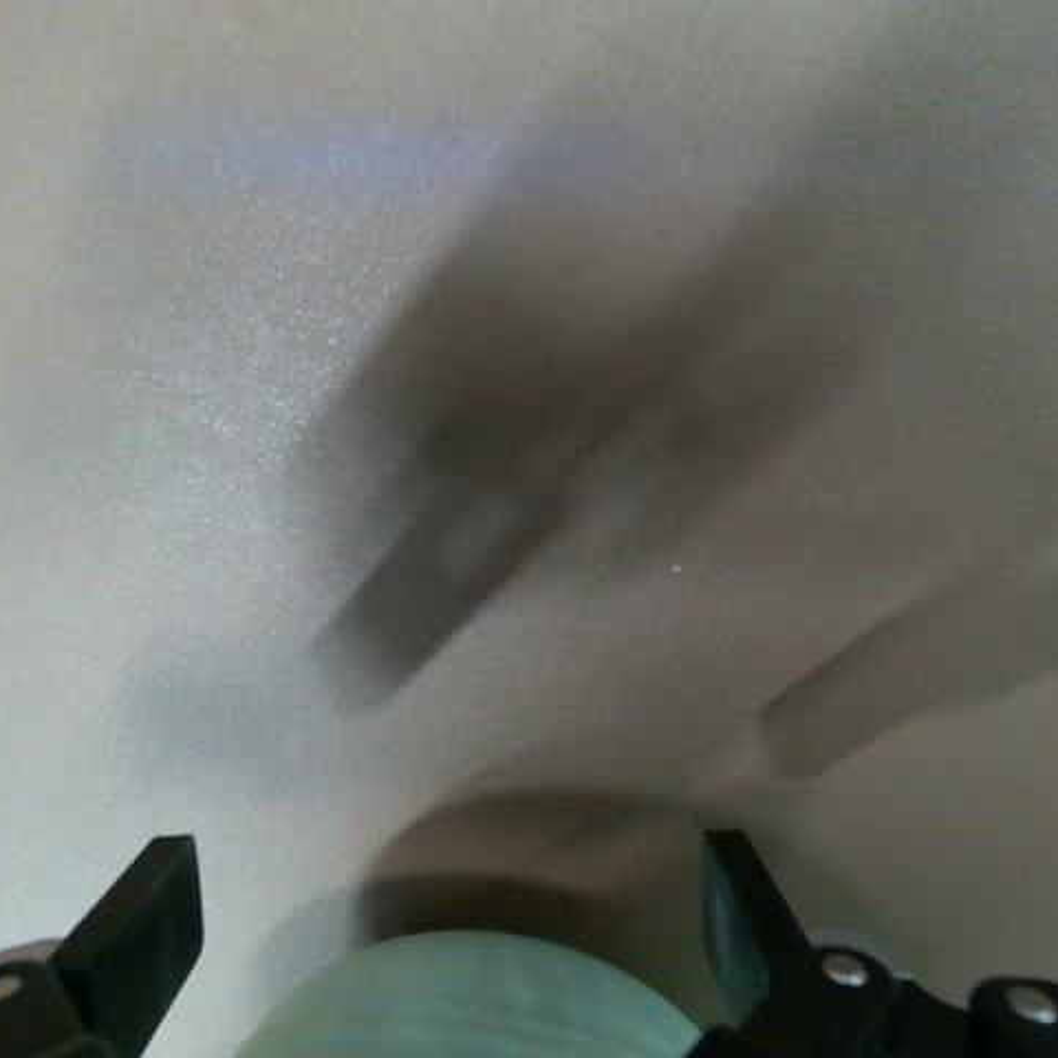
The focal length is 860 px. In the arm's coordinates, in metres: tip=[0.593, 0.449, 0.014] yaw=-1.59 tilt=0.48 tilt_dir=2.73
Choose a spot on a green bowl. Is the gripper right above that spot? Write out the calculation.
Green bowl: pixel (463, 1003)
Where the gripper would land: (476, 766)
Offset right in the image ≈ 0.003 m
Offset up in the image ≈ -0.038 m
Image right, in the arm's axes = (cos(yaw), sin(yaw)) = (cos(-1.59), sin(-1.59)) = (-0.019, -1.000)
Image up, in the arm's axes = (-sin(yaw), cos(yaw)) = (1.000, -0.019)
Move = offset right × image right + offset up × image up = 0.003 × (-0.019, -1.000) + (-0.038) × (1.000, -0.019) = (-0.038, -0.002) m
Target = tip + move = (0.593, 0.449) + (-0.038, -0.002) = (0.555, 0.447) m
Length of the move = √((-0.038)² + (-0.002)²) = 0.038 m
Lined up (within 0.02 m)? 0.038 ≥ 0.02, so no
